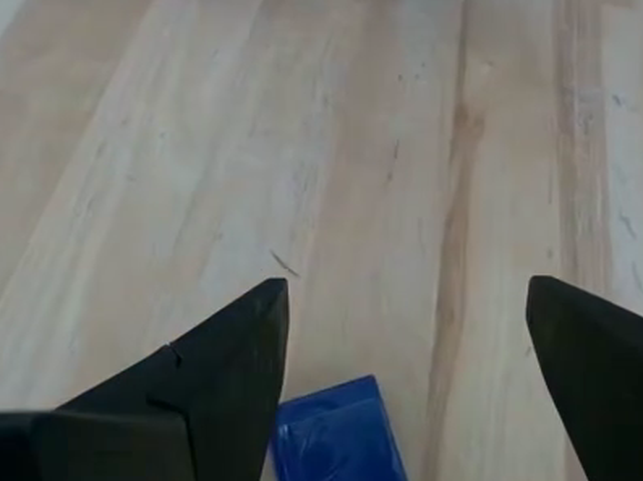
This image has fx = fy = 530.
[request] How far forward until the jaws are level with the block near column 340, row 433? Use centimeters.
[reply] approx. 2 cm
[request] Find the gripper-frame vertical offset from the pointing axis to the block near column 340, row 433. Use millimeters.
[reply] 54 mm down
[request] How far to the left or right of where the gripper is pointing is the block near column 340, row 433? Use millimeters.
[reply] 15 mm to the left
